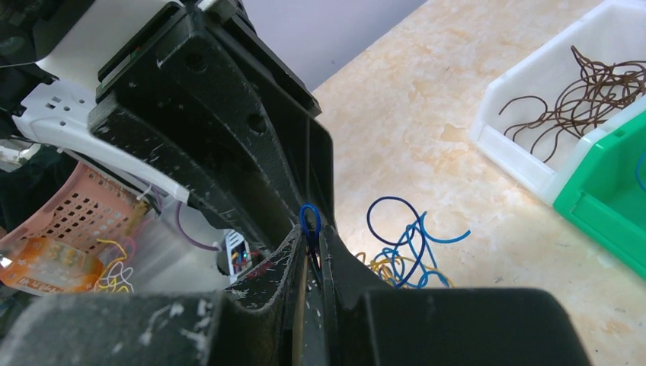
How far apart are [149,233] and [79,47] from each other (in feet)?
2.176

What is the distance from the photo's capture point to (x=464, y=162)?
0.397 metres

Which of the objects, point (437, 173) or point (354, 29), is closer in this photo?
point (437, 173)

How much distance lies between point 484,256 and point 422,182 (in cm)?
12.1

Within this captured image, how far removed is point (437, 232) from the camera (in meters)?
0.366

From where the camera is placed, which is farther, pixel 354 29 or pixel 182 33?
pixel 354 29

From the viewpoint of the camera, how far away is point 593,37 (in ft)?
1.065

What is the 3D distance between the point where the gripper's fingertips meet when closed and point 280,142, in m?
0.046

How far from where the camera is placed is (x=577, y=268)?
279mm

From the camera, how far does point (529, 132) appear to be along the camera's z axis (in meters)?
0.365

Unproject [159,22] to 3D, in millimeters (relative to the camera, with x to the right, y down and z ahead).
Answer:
(-66, -65, 131)

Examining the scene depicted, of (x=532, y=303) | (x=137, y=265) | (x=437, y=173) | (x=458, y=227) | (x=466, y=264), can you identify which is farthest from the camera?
(x=137, y=265)

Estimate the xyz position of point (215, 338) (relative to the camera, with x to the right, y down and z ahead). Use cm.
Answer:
(-1.3, 1.8, 3.8)

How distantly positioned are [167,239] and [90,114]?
582mm

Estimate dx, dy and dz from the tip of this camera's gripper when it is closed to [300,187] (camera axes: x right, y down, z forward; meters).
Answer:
(-0.007, -0.019, 0.006)

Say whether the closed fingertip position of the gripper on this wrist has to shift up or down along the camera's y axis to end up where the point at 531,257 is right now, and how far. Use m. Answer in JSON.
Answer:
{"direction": "down", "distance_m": 0.046}

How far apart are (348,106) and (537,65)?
0.314 m

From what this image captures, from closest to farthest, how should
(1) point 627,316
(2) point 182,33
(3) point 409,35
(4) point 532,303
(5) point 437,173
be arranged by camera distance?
(4) point 532,303, (2) point 182,33, (1) point 627,316, (5) point 437,173, (3) point 409,35

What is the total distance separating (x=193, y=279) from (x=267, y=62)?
48.1cm

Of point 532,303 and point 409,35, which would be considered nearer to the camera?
point 532,303

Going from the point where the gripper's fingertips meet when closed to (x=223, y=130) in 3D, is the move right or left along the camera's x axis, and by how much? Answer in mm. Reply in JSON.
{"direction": "left", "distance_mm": 45}

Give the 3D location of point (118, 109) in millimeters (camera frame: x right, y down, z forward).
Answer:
(-81, -30, 129)

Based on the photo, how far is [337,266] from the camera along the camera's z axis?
9.5 centimetres

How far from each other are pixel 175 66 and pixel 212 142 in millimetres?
49

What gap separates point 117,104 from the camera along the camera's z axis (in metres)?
0.130

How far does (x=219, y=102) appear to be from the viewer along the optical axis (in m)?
0.132

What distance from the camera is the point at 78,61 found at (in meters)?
0.136
